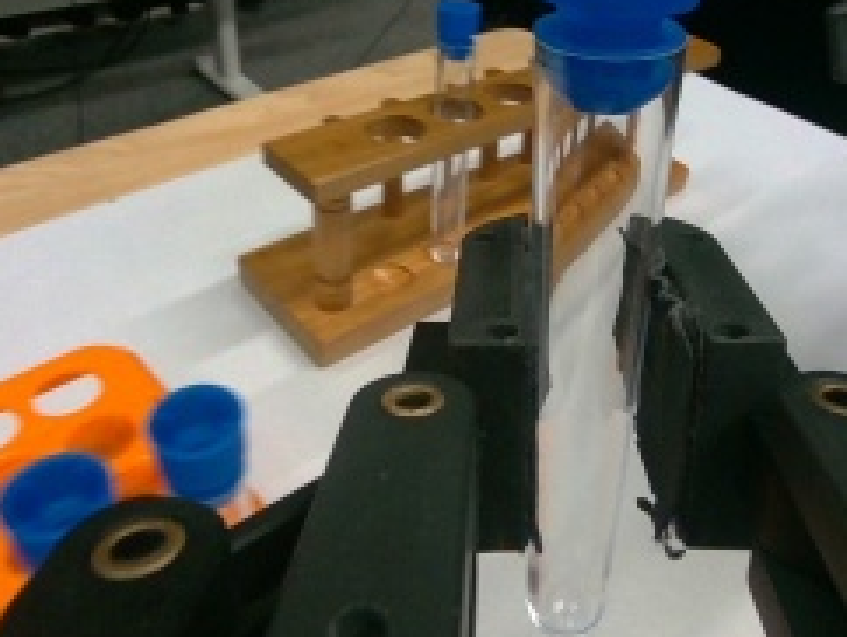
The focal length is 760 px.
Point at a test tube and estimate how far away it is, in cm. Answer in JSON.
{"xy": [456, 106], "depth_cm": 30.4}
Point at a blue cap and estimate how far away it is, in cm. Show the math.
Location: (197, 414)
Edges: (155, 444), (243, 444)
Apparent size = 243 − 155 = 88 px
True size ≈ 1.4 cm
Depth = focal length × true size / apparent size = 760 × 1.4 / 88 = 12.1 cm
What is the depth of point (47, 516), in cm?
11.5
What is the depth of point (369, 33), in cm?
222.5
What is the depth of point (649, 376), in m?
0.086
